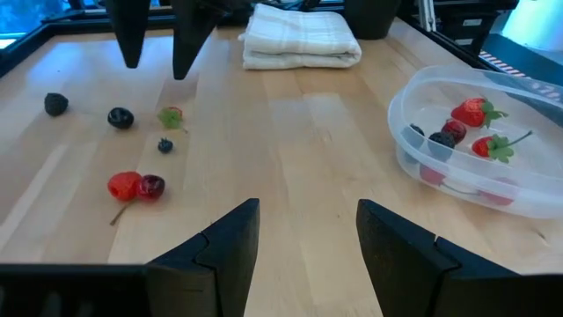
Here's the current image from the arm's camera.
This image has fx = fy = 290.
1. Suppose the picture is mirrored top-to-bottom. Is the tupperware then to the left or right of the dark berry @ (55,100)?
Right.
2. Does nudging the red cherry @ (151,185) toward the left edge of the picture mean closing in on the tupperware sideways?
No.
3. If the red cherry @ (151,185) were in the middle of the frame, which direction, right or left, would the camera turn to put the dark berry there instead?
Left.
